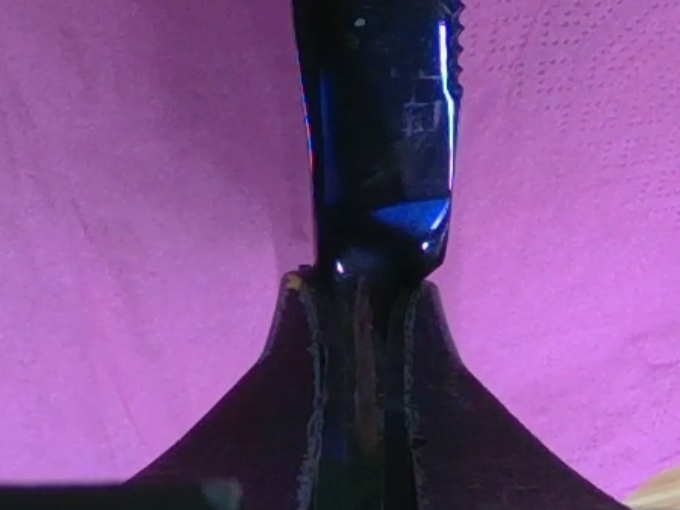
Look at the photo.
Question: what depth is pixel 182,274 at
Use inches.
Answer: 6.4 inches.

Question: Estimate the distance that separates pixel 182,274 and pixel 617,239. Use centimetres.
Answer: 7.8 centimetres.

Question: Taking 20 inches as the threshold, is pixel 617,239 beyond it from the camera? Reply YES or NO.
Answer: NO.

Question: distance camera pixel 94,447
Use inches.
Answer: 7.4 inches.

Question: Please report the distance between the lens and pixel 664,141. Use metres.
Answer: 0.165 metres.

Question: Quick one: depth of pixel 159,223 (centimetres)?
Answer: 15.6 centimetres.

